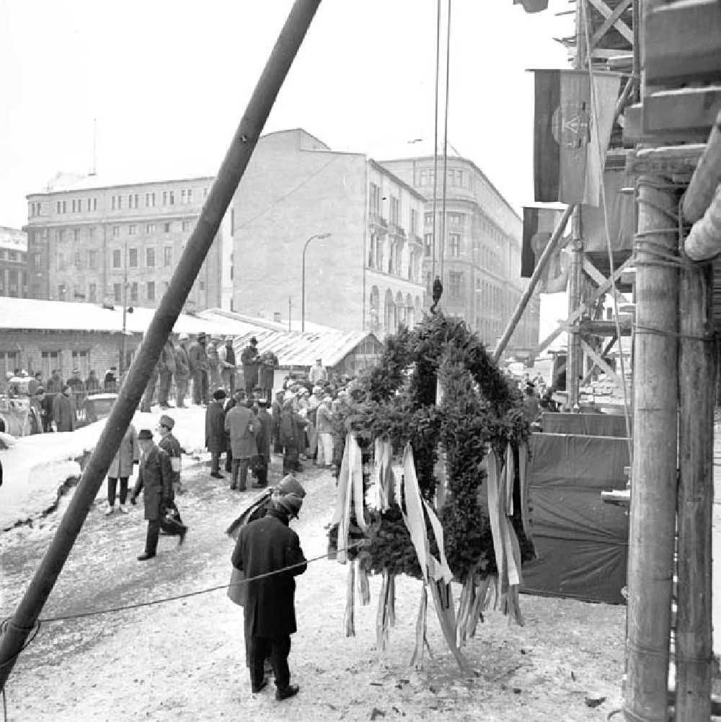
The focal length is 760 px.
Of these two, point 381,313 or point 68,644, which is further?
point 381,313

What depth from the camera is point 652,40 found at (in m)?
2.83

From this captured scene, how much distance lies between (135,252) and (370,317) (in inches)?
1030

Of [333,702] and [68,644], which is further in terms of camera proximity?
[68,644]

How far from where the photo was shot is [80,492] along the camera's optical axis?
4148mm

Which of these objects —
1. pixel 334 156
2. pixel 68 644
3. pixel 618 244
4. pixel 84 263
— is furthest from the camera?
pixel 84 263

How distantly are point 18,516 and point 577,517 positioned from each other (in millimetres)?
8491

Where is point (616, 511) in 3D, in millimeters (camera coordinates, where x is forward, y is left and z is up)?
(8445, -2839, -1661)

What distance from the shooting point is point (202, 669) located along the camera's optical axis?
6.87m

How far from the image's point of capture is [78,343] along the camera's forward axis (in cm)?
2736

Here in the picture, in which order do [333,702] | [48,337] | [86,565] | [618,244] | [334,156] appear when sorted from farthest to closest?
[334,156] > [48,337] > [618,244] > [86,565] > [333,702]

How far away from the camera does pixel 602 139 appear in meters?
8.50

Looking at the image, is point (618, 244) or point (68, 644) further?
point (618, 244)

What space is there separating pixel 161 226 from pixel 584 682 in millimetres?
66036

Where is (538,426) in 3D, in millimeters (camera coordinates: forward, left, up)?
(12625, -2955, -1087)

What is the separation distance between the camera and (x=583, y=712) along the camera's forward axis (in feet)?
19.9

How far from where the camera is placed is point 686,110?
310 centimetres

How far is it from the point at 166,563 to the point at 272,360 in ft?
40.5

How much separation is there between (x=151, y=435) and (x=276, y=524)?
484cm

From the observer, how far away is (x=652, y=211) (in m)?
5.05

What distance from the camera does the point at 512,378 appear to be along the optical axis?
723 centimetres

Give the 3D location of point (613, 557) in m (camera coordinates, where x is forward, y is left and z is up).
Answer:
(8.49, -2.82, -2.18)

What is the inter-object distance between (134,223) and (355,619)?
215 feet
